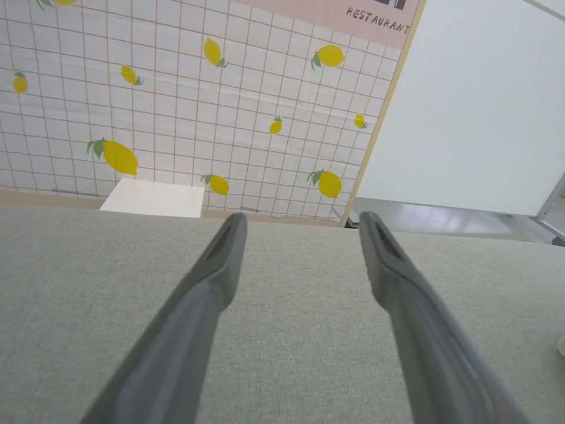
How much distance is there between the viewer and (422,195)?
48.21 inches

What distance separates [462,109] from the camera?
3.404ft

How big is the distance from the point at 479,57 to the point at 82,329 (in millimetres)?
1267

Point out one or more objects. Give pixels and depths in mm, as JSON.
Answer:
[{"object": "lemon-patterned wall", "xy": [150, 100], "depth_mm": 701}, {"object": "white panel", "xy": [492, 106], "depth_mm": 1054}]

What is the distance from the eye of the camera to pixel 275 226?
1.239 ft

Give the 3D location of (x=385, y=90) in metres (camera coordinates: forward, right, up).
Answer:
(0.777, 0.285, 0.337)

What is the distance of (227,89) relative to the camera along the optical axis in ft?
2.344

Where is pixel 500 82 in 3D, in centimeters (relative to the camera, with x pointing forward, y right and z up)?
(100.5, 80.5, 47.9)

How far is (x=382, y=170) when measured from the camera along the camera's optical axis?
1.120 metres

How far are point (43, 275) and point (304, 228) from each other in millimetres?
270

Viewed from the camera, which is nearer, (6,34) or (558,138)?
(6,34)

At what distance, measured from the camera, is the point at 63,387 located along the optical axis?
17.2 cm

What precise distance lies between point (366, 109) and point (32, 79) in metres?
0.820

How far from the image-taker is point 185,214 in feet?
2.367

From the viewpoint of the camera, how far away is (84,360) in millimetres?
187

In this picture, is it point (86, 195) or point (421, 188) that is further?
point (421, 188)

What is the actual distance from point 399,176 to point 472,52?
48.9 centimetres

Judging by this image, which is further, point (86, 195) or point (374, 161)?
point (374, 161)
